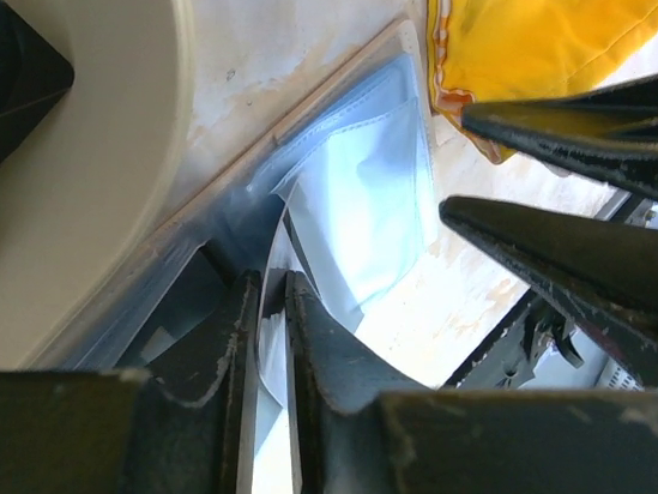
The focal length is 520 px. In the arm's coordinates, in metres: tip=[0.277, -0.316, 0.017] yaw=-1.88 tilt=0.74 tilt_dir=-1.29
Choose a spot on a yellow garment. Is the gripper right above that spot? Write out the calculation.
Yellow garment: at (551, 0)
Spot straight below the gripper: (269, 284)
Offset right in the picture ≈ 0.133 m
Offset up in the picture ≈ 0.070 m
Picture right, in the arm's axes = (cos(yaw), sin(yaw)) = (cos(-1.88), sin(-1.88)) = (-0.304, -0.953)
Picture up, in the arm's axes = (-sin(yaw), cos(yaw)) = (0.953, -0.304)
Move = offset right × picture right + offset up × picture up = 0.133 × (-0.304, -0.953) + 0.070 × (0.953, -0.304) = (0.026, -0.148) m
Target = tip + move = (0.277, -0.316) + (0.026, -0.148) = (0.303, -0.464) m
Length of the move = √(0.026² + (-0.148)²) = 0.150 m
Lined up (within 0.02 m)? 0.150 ≥ 0.02, so no
